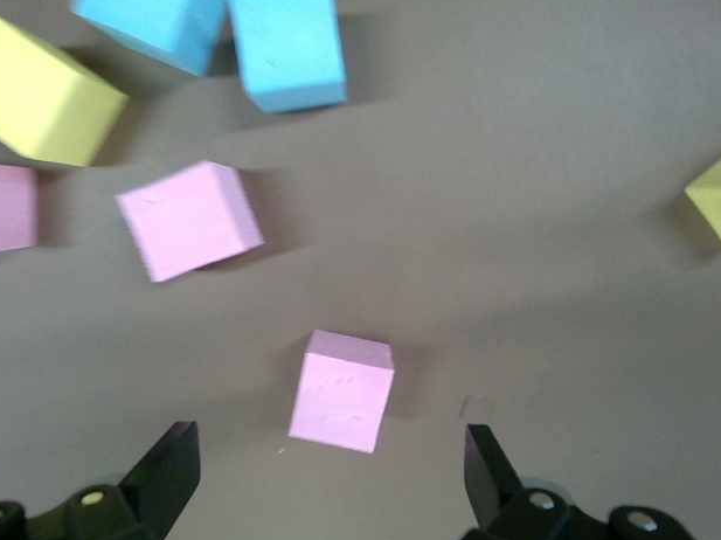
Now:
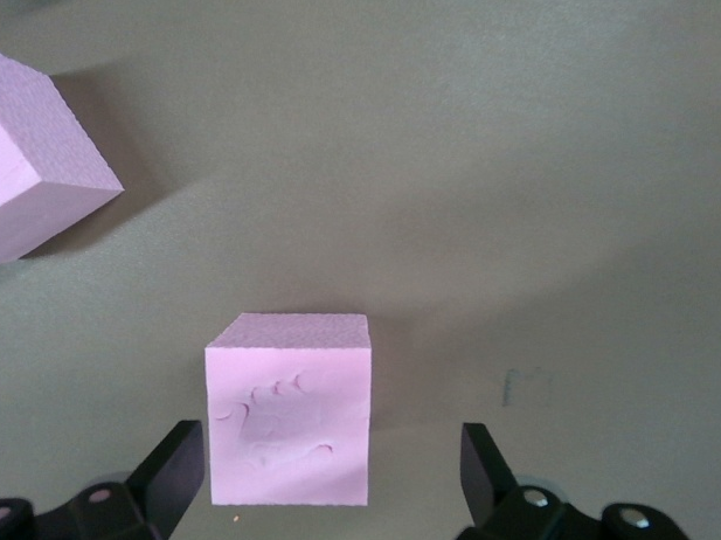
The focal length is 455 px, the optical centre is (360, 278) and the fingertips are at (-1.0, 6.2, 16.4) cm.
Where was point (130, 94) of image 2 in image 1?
[281, 188]
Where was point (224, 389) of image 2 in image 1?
[312, 376]
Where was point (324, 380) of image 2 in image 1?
[365, 382]
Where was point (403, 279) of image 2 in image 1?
[414, 328]
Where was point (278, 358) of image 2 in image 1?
[343, 365]
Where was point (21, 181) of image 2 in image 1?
[234, 249]
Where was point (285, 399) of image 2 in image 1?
[342, 388]
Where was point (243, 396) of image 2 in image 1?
[321, 381]
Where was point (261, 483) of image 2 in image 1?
[318, 429]
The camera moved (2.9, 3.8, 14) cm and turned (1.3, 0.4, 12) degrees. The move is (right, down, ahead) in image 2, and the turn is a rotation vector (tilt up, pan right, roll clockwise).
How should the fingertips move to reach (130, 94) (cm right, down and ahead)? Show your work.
Match in image 1: (281, 188)
Lens distortion: small
With the camera's turn undone = (281, 188) rotated by (-1.3, -0.4, -12) degrees = (262, 217)
Shift in x = 262 - 130 = 132 px
Pixels from centre = 262 - 360 = -98 px
Depth = (focal length * move right - pixels from centre * move ahead) / shift = (455 * 2.9 - (-98) * 14) / 132 = (1319.5 - (-1372)) / 132 = 2691.5 / 132 = 20.4 cm
Right of the camera: about -10.4 cm
Down from the camera: about -8.4 cm
From the fingertips = (right, down, depth) - fingertips = (-10.4, -8.4, 20.4) - (-1.0, 6.2, 16.4) = (-9.4, -14.6, 4.0) cm
Between the fingers? no
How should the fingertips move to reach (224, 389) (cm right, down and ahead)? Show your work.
Match in image 1: (312, 376)
Lens distortion: small
With the camera's turn undone = (312, 376) rotated by (-1.3, -0.4, -12) degrees = (331, 395)
Shift in x = 331 - 224 = 107 px
Pixels from centre = 331 - 360 = -29 px
Depth = (focal length * move right - pixels from centre * move ahead) / shift = (455 * 2.9 - (-29) * 14) / 107 = (1319.5 - (-406)) / 107 = 1725.5 / 107 = 16.1 cm
Right of the camera = (x - centre x) * depth / focal length = (224 - 360) * 16.1 / 455 = -4.8 cm
Down from the camera = (y - centre y) * depth / focal length = (389 - 278) * 16.1 / 455 = 3.9 cm
From the fingertips = (right, down, depth) - fingertips = (-4.8, 3.9, 16.1) - (-1.0, 6.2, 16.4) = (-3.8, -2.3, -0.3) cm
Between the fingers? no
